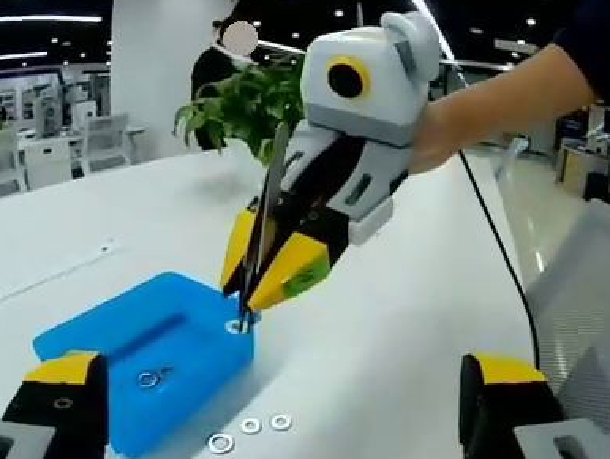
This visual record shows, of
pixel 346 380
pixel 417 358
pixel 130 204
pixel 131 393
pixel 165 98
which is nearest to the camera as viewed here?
pixel 131 393

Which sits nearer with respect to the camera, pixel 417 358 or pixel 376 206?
pixel 376 206

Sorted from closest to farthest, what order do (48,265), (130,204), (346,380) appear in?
(346,380), (48,265), (130,204)

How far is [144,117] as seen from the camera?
9.865 ft

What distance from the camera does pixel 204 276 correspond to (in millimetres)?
425

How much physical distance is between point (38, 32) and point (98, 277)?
6044mm

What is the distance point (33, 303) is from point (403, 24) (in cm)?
47.5

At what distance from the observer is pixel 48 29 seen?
3448 mm

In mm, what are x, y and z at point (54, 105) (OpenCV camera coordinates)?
(-2489, -1208, 2465)

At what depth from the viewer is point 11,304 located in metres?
0.29

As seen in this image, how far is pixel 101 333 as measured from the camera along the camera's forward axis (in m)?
0.25

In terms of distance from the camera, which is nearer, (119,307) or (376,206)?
(376,206)

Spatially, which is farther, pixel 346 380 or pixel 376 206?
pixel 346 380

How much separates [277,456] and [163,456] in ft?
0.26

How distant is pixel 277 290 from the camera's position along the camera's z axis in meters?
0.17

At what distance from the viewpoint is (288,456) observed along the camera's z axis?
0.639 feet

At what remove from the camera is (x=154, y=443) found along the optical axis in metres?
0.18

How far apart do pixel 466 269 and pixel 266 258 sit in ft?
1.29

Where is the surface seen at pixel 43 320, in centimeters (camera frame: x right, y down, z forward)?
(-29.5, 11.1, 28.4)

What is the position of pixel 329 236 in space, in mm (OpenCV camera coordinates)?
(13, 4, 173)

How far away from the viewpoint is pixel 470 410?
0.266 feet

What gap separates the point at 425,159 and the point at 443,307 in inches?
8.38

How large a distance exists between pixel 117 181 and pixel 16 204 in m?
0.32
